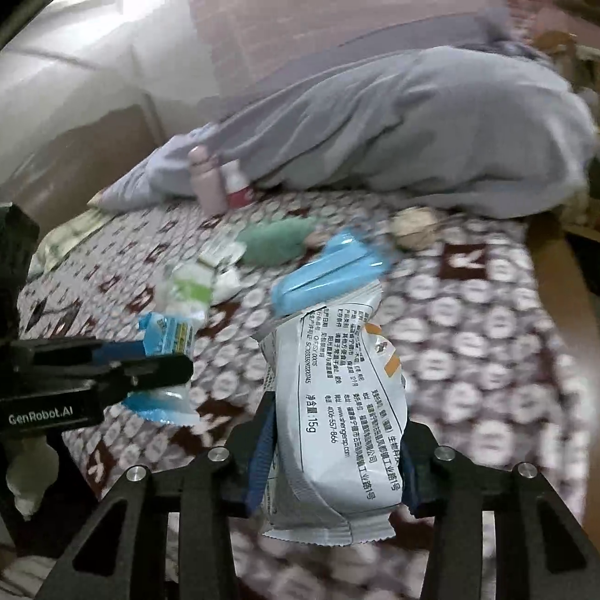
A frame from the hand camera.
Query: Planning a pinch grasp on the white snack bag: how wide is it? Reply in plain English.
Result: Looks like 4.6 centimeters.
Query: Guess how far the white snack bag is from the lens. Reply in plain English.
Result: The white snack bag sits about 9.5 centimeters away.
